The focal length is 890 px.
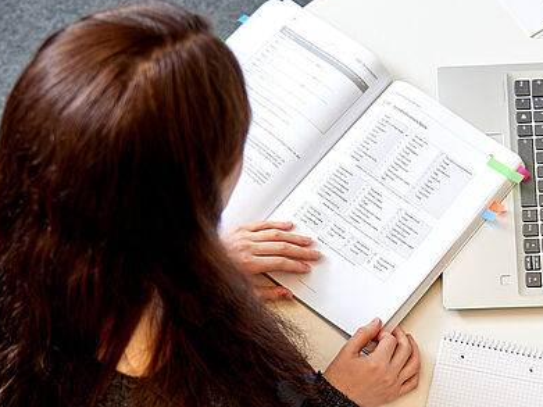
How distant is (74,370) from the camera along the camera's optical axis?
0.77 metres

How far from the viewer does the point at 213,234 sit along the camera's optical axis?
724 millimetres

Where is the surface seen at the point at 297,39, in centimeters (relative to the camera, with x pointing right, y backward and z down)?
(3, -109, -19)

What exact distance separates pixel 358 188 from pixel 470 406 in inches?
10.8

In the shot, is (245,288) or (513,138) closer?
(245,288)

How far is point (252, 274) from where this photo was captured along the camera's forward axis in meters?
0.96

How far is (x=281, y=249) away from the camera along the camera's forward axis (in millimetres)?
961

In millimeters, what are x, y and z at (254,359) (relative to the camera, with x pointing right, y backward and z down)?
(-14, -810, 141)

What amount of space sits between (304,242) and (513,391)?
0.27 metres

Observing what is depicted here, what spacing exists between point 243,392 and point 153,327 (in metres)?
0.12

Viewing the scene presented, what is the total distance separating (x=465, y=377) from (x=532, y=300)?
11 centimetres

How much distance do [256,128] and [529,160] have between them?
315mm

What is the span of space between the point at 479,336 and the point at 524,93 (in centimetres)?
30

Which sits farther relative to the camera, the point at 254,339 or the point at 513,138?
the point at 513,138

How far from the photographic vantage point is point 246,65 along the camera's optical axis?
42.7 inches

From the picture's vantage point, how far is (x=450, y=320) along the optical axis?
3.07ft

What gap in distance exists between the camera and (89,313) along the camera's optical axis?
72cm

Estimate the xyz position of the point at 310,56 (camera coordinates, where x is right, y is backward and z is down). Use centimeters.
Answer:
(5, -107, -17)

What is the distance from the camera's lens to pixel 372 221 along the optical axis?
98 centimetres

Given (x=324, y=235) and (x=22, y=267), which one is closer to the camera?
(x=22, y=267)

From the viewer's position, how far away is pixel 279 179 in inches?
40.3
